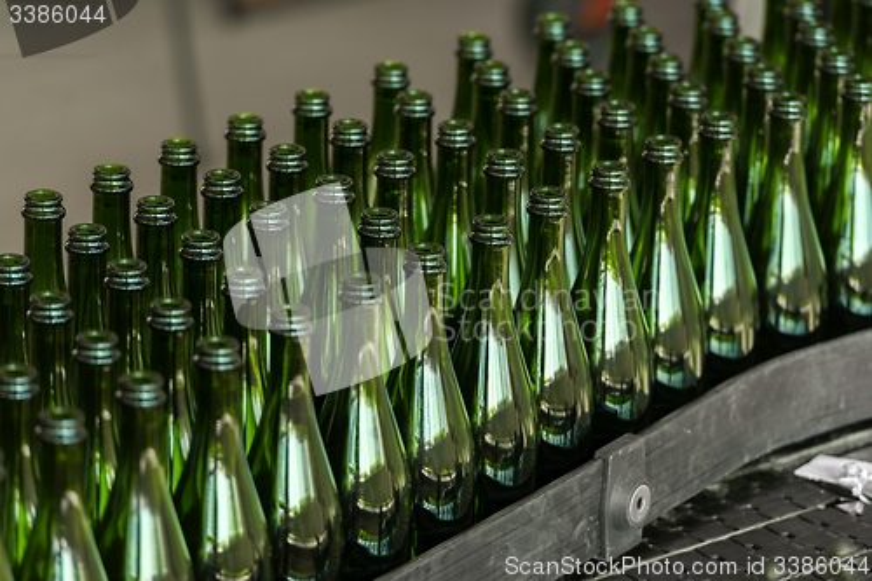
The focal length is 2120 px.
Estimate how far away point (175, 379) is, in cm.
169.2
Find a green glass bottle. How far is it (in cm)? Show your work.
Position in the image: (435, 414)
Edges: (424, 243), (442, 539)
Span in pixels = √((442 − 424)² + (539 − 243)²) = 297 px
Actual span ≈ 26.1 cm
Distance = focal length × actual span / span in pixels = 2120 × 26.1 / 297 = 186.3 cm
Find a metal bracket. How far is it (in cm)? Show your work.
Position in the image: (623, 494)
Edges: (618, 555), (626, 435)
Span in pixels = √((626 − 618)² + (555 − 435)²) = 120 px
Actual span ≈ 10.9 cm
Distance = focal length × actual span / span in pixels = 2120 × 10.9 / 120 = 192.6 cm
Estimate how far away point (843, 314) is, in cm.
224.5
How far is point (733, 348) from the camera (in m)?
2.145
